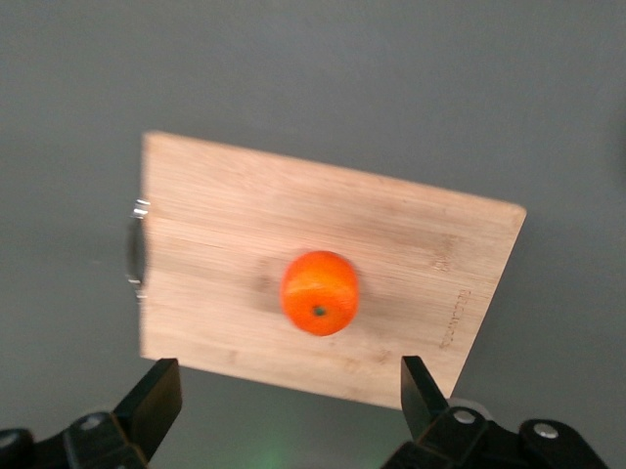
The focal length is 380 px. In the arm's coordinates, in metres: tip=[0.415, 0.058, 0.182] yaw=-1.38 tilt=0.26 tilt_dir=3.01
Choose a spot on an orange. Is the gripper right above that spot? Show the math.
Orange: at (320, 282)
Where the gripper would land: (321, 238)
Gap right in the picture ≈ 0.002 m
Gap up in the picture ≈ -0.020 m
Picture right, in the arm's axes = (cos(yaw), sin(yaw)) = (cos(-1.38), sin(-1.38)) = (0.190, -0.982)
Picture up, in the arm's axes = (-sin(yaw), cos(yaw)) = (0.982, 0.190)
Move = gap right × picture right + gap up × picture up = 0.002 × (0.190, -0.982) + (-0.020) × (0.982, 0.190) = (-0.019, -0.006) m
New position = tip + move = (0.415, 0.058) + (-0.019, -0.006) = (0.396, 0.052) m
Length of the move = √((-0.019)² + (-0.006)²) = 0.01992 m
Lined up (within 0.02 m)? 0.01992 < 0.02, so yes
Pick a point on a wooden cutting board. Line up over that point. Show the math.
Wooden cutting board: at (233, 212)
Where the gripper would land: (321, 238)
Gap right in the picture ≈ -0.079 m
Gap up in the picture ≈ 0.024 m
Picture right, in the arm's axes = (cos(yaw), sin(yaw)) = (cos(-1.38), sin(-1.38)) = (0.190, -0.982)
Picture up, in the arm's axes = (-sin(yaw), cos(yaw)) = (0.982, 0.190)
Move = gap right × picture right + gap up × picture up = -0.079 × (0.190, -0.982) + 0.024 × (0.982, 0.190) = (0.009, 0.082) m
New position = tip + move = (0.415, 0.058) + (0.009, 0.082) = (0.424, 0.140) m
Length of the move = √(0.009² + 0.082²) = 0.082 m
Lined up before the move (within 0.02 m)? 0.082 ≥ 0.02, so no
